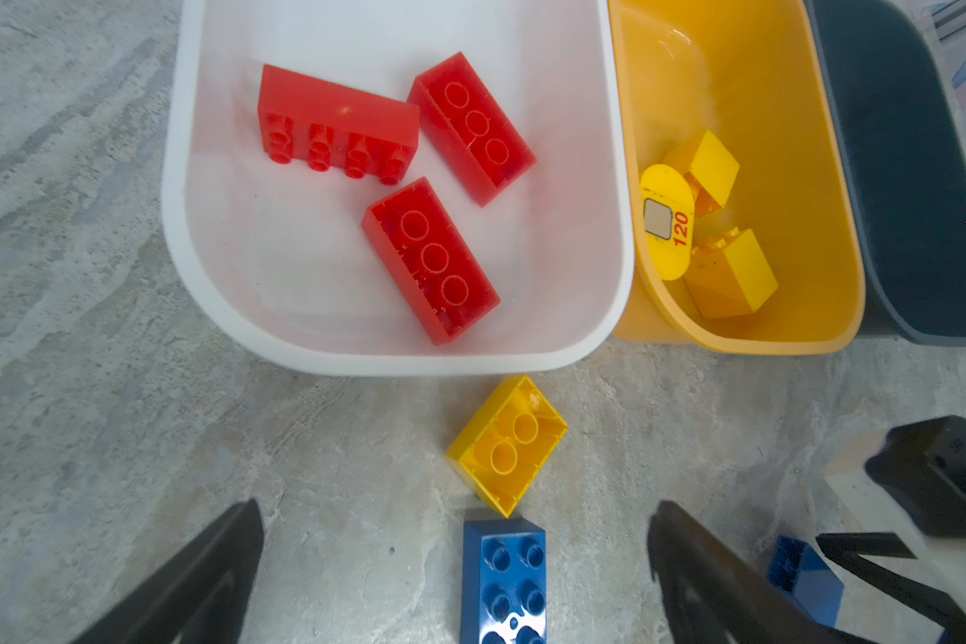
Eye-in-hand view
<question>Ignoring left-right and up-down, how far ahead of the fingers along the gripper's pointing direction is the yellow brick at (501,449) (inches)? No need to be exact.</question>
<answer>3 in.</answer>
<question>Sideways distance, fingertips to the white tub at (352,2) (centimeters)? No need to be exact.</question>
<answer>Left: 5 cm.</answer>
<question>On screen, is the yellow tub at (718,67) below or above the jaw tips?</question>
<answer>Above.</answer>
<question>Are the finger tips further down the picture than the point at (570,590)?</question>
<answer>No.</answer>
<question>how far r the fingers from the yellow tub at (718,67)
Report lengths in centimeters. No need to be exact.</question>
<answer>35 cm.</answer>
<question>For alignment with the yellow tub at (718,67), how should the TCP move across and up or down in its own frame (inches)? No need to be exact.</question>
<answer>Right: 8 in and up: 4 in.</answer>
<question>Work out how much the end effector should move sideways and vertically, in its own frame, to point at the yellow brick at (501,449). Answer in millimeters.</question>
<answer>Right: 22 mm and down: 51 mm.</answer>
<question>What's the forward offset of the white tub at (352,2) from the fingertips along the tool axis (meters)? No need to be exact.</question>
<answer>0.19 m.</answer>
